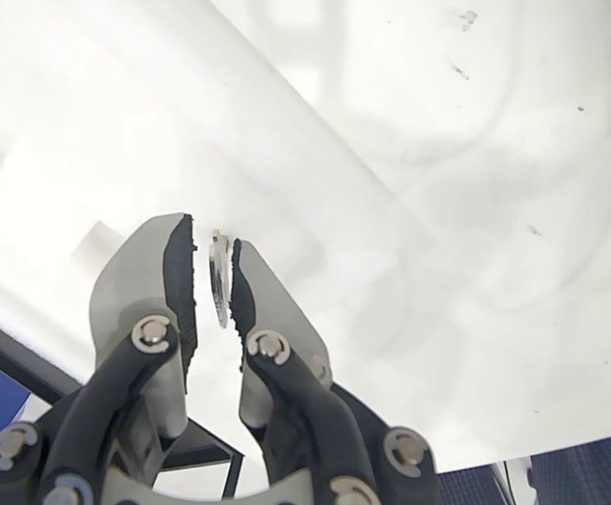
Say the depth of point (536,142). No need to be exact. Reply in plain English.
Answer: In this image, the depth of point (536,142) is roughly 6 inches.
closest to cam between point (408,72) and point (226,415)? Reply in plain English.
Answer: Point (408,72) and point (226,415) differ in depth, and the closer of them is point (408,72).
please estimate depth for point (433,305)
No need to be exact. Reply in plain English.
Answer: The distance from the camera to point (433,305) is 8 inches.
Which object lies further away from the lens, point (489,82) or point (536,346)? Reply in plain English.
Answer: For point (489,82) versus point (536,346), the deeper object is point (536,346).
